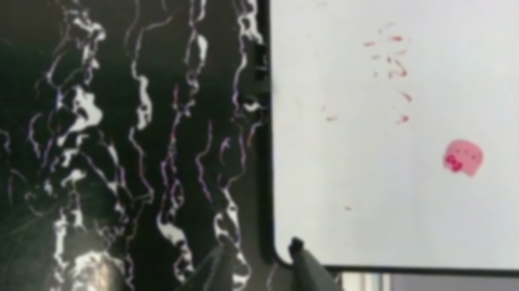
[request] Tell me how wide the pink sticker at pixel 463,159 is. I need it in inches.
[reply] Approximately 1.1 inches
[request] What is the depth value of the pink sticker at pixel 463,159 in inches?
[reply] Approximately 14.4 inches
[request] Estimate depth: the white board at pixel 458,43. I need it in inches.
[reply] Approximately 14.6 inches
